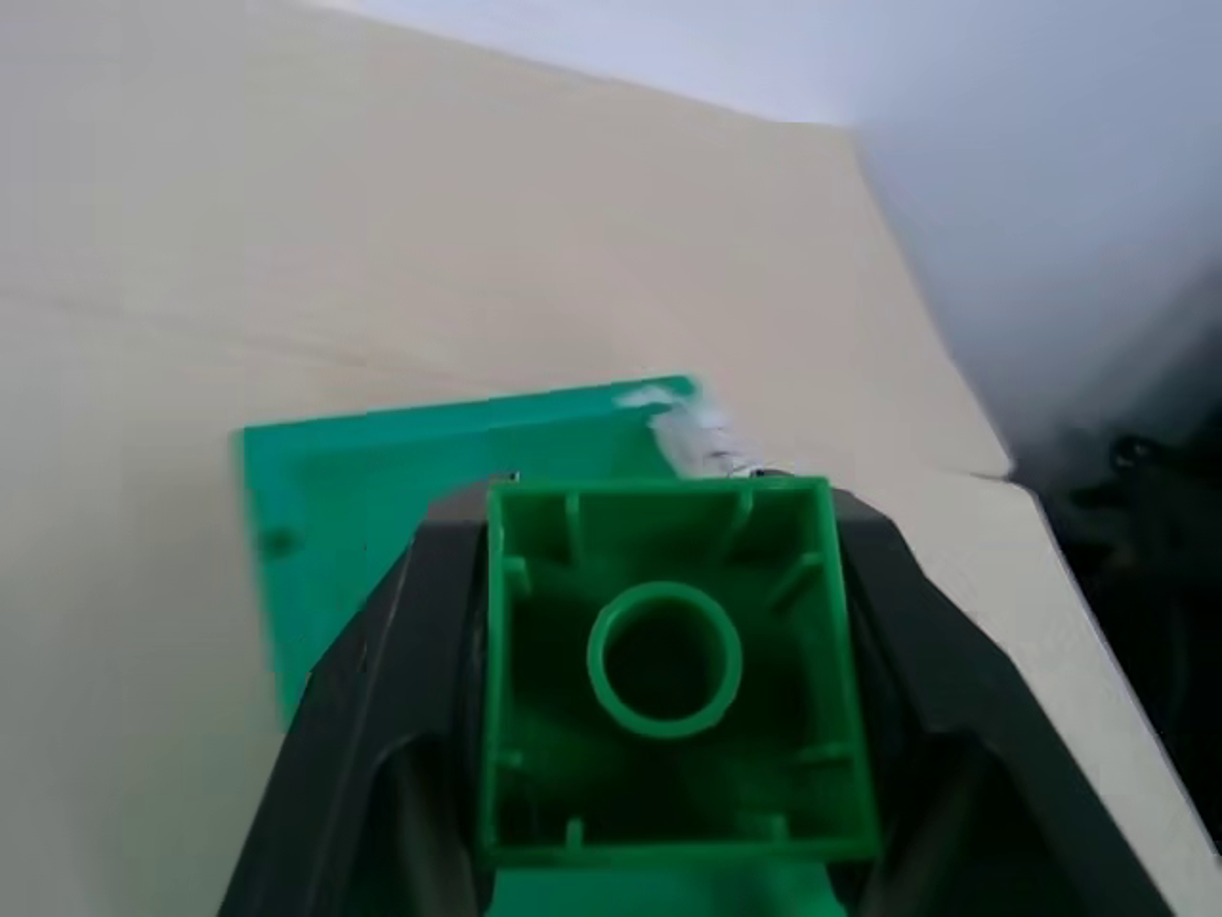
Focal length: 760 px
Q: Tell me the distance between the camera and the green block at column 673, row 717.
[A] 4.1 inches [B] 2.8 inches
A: B
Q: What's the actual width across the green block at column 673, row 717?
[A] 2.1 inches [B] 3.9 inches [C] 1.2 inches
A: C
